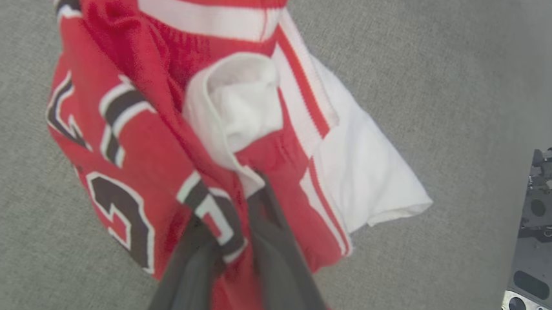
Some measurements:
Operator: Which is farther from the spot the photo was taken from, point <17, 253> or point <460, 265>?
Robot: point <460, 265>
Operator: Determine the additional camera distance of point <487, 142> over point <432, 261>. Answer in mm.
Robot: 34 millimetres
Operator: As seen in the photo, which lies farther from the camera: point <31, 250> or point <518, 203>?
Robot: point <518, 203>
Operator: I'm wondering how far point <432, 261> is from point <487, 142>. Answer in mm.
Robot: 100 millimetres
